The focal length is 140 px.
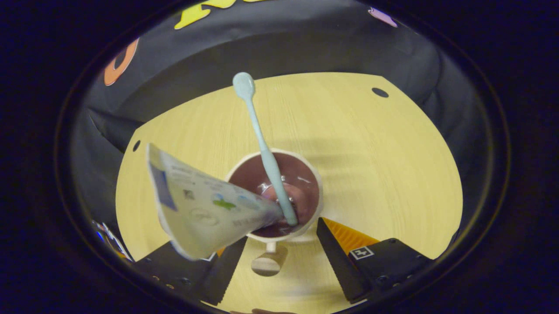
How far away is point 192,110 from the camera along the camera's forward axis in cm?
33.5

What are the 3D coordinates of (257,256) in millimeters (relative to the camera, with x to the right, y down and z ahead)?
(-29, 139, 168)

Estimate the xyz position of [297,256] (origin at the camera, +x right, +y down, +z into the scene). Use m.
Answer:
(0.027, 0.132, 0.161)

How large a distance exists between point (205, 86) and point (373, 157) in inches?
20.22

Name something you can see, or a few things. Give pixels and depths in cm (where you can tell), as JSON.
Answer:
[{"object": "wooden desktop", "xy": [384, 166], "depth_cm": 20.6}, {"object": "pale blue toothbrush", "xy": [262, 144], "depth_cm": 13.5}, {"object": "cream cup", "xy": [315, 174]}, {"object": "white toothpaste tube", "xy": [201, 205]}]

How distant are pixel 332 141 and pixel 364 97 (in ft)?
0.74

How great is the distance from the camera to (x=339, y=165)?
0.720 ft

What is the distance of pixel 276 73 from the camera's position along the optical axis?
360 mm

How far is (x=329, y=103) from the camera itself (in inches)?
11.50

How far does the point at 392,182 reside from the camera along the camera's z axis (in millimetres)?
191

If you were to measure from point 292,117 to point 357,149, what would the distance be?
0.486 feet

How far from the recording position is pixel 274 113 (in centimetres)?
29.0

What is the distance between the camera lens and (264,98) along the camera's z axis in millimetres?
321

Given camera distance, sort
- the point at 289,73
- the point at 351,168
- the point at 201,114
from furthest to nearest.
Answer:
1. the point at 289,73
2. the point at 201,114
3. the point at 351,168

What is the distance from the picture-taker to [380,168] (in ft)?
0.67

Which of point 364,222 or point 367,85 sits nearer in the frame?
point 364,222

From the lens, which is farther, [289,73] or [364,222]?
[289,73]

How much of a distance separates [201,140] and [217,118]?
0.242ft
